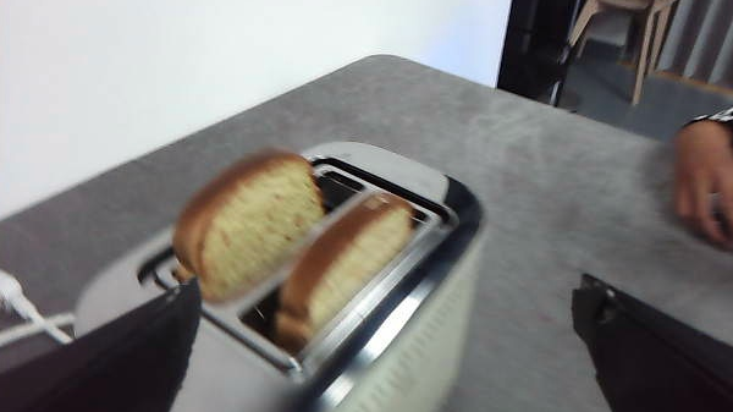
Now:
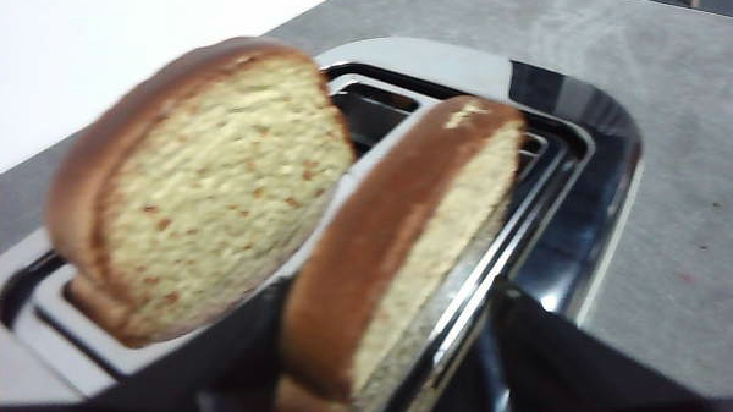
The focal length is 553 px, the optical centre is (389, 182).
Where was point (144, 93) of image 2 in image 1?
[224, 175]
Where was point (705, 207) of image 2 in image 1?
[571, 271]
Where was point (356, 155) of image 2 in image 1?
[324, 213]
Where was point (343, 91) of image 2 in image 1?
[322, 174]
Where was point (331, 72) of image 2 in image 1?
[316, 162]
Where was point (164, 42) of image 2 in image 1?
[179, 109]
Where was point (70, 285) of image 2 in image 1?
[176, 269]
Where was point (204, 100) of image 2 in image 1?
[253, 180]
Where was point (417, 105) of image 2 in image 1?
[362, 187]
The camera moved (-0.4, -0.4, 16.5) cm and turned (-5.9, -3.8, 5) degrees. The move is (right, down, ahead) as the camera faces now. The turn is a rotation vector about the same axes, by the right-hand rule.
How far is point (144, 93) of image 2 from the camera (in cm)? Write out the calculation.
Same point in image 1: (224, 175)
Lens distortion: small
Corrected for the turn = (224, 175) rotated by (5.9, 3.8, -5) degrees = (260, 131)
Parallax in x = 260 − 144 = 116 px
Pixels from centre = 260 − 389 = -129 px
Depth = (focal length × move right − pixels from centre × move ahead) ÷ parallax = (553 × (-0.4) − (-129) × 16.5) ÷ 116 = (-221.2 − (-2128.5)) ÷ 116 = 1907.3 ÷ 116 = 16.4 cm
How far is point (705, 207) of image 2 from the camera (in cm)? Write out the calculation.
Same point in image 1: (571, 271)
Lens distortion: small
Corrected for the turn = (571, 271) rotated by (5.9, 3.8, -5) degrees = (615, 197)
Parallax in x = 615 − 705 = -90 px
Pixels from centre = 615 − 389 = 226 px
Depth = (focal length × move right − pixels from centre × move ahead) ÷ parallax = (553 × (-0.4) − 226 × 16.5) ÷ (-90) = (-221.2 − 3729) ÷ (-90) = -3950.2 ÷ (-90) = 43.9 cm
